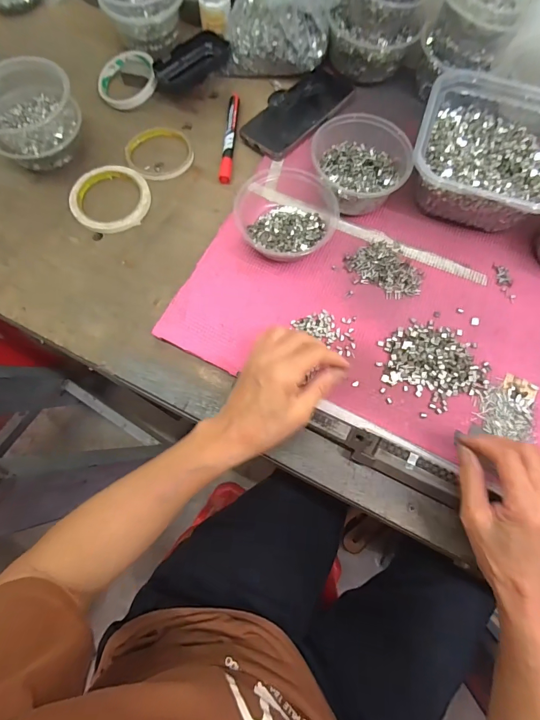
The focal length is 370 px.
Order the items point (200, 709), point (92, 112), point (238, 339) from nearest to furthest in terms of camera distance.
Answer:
point (200, 709), point (238, 339), point (92, 112)

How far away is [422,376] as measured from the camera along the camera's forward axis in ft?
1.278

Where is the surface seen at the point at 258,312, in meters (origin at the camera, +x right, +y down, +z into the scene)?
(-0.013, -0.055, 0.421)

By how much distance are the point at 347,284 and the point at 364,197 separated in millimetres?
97

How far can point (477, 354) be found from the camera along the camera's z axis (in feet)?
1.323

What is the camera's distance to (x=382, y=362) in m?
0.397

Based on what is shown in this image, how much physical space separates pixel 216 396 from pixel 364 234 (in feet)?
0.863

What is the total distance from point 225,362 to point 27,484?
327 mm

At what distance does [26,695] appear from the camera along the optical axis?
0.195 metres

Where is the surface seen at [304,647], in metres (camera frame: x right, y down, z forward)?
(0.046, 0.382, 0.486)

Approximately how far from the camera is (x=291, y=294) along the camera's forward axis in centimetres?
42.6

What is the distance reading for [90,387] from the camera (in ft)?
3.299

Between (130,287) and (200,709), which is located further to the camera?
(130,287)

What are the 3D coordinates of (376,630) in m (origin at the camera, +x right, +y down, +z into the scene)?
(0.143, 0.364, 0.492)

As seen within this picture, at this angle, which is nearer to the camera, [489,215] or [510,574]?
[510,574]

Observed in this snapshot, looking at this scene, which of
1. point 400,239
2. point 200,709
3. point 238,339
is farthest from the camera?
point 400,239

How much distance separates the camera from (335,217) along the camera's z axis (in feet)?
1.346

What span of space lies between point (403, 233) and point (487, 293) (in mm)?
121

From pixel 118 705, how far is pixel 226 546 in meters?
0.327

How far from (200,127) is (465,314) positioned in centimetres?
43.1

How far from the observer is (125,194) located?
46.6 centimetres

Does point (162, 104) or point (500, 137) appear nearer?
point (500, 137)

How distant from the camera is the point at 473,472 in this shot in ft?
1.044
